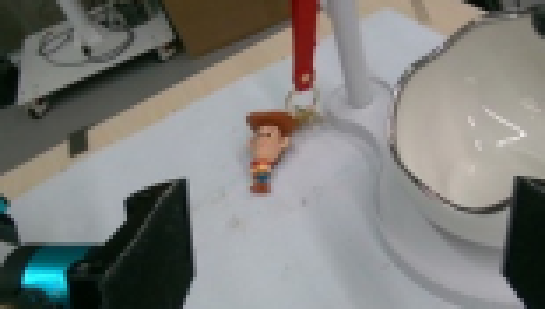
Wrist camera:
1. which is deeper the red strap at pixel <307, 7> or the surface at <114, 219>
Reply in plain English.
Between the surface at <114, 219> and the red strap at pixel <307, 7>, the one that lies farther from the camera is the surface at <114, 219>.
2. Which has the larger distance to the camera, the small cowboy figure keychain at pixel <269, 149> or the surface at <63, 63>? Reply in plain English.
Of the small cowboy figure keychain at pixel <269, 149> and the surface at <63, 63>, the camera is farther from the surface at <63, 63>.
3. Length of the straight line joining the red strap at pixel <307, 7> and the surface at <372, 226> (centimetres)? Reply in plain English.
Measured point to point, the red strap at pixel <307, 7> and the surface at <372, 226> are 15.5 cm apart.
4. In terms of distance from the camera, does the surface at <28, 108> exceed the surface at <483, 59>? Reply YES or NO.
YES
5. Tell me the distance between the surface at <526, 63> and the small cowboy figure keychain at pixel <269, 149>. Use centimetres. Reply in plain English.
A string stretched from the surface at <526, 63> to the small cowboy figure keychain at pixel <269, 149> would measure 19.1 cm.
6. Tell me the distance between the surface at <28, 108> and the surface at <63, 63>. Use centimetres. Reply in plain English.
The surface at <63, 63> lies at a distance from the surface at <28, 108> of about 24.6 cm.
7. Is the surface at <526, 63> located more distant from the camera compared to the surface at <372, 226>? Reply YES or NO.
NO
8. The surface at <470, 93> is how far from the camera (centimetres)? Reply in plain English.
The camera sees the surface at <470, 93> at a depth of 29.0 cm.
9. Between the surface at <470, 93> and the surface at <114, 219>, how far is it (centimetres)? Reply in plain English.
The actual distance between the surface at <114, 219> and the surface at <470, 93> is close to 29.3 cm.
